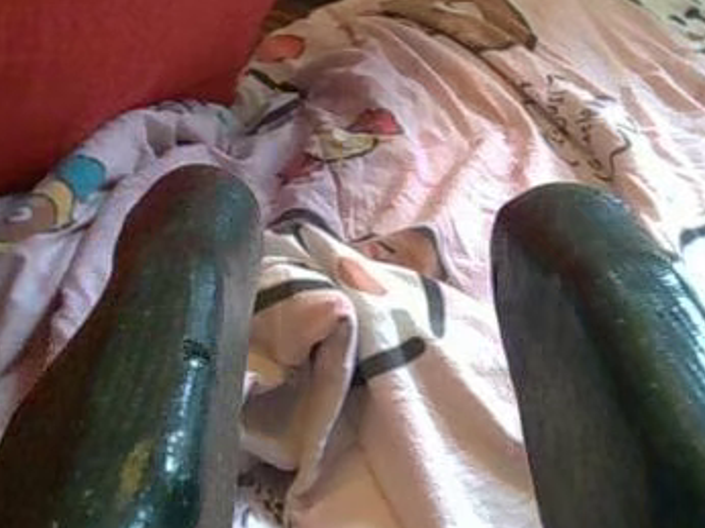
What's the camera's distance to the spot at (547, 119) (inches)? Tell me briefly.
Around 28.5 in.
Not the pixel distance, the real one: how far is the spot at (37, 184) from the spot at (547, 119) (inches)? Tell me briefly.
The distance is about 17.3 in.
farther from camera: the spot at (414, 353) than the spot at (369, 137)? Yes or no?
No
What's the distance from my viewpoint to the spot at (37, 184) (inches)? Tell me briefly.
The camera is 19.5 in from the spot at (37, 184).
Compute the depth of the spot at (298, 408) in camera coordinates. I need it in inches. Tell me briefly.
The spot at (298, 408) sits about 15.2 in away.
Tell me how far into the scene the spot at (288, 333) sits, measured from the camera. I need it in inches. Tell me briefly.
Approximately 14.9 in.
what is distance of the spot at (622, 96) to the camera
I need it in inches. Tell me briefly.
Maybe 30.5 in.
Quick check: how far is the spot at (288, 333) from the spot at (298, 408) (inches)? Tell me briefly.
That's roughly 1.4 in.
